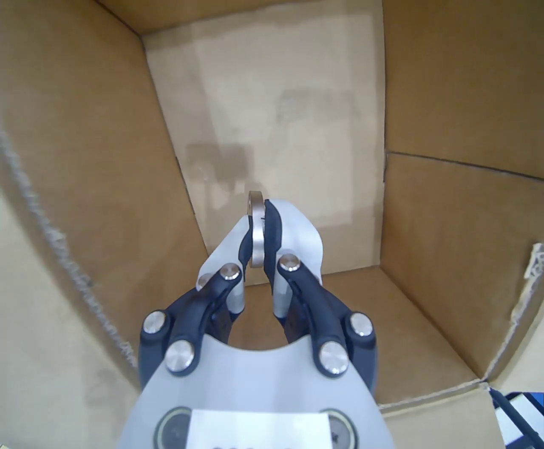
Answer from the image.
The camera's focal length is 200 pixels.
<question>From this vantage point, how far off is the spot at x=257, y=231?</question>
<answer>approximately 4.5 inches</answer>
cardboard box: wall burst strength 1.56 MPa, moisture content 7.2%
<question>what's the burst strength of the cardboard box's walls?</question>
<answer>1.56 MPa</answer>
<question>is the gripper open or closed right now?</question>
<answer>closed on a thin object</answer>
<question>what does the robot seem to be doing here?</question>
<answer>it seems to be picking up or dropping off a small round metal item at a cardboard box.</answer>
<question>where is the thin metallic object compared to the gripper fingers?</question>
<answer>it's held between the two gripper fingers.</answer>
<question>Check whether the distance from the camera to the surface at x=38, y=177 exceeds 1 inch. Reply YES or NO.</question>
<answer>YES</answer>
